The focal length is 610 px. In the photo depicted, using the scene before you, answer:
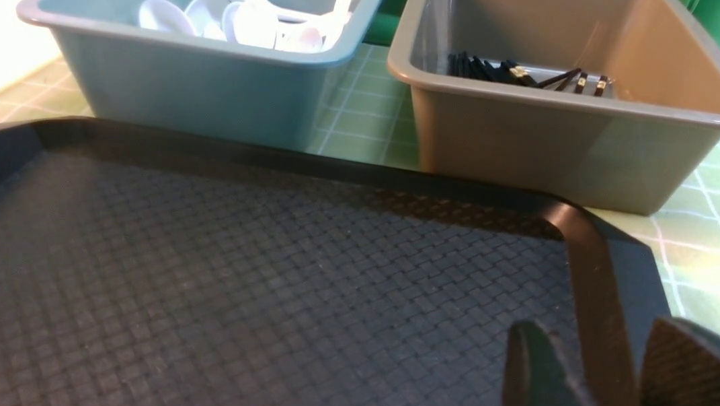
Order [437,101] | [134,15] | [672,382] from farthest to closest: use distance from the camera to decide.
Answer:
[134,15]
[437,101]
[672,382]

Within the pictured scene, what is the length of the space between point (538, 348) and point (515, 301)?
0.219m

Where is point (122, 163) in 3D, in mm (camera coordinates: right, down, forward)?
(-157, -26, 410)

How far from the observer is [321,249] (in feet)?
1.109

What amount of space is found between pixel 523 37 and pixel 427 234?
0.280 m

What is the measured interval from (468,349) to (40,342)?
0.198 m

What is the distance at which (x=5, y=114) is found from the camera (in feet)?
1.520

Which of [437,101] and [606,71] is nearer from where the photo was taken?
[437,101]

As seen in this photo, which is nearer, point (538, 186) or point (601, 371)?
point (601, 371)

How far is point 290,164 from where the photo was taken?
394 millimetres

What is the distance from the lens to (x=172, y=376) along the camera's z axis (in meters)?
0.269

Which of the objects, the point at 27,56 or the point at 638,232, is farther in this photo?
the point at 27,56

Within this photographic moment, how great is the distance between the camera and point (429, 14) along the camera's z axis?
0.477 m

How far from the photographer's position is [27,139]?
16.17 inches

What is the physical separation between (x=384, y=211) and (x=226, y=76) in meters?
0.125

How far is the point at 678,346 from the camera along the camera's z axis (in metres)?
0.096

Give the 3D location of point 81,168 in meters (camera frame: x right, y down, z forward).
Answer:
(-0.182, -0.022, 0.407)

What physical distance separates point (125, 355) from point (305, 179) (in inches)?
6.18

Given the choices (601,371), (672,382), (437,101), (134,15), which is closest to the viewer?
(672,382)

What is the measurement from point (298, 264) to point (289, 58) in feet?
0.389

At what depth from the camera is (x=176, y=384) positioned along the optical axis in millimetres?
266

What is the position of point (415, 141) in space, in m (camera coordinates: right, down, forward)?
(0.040, -0.045, 0.440)

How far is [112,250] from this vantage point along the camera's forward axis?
1.116 feet
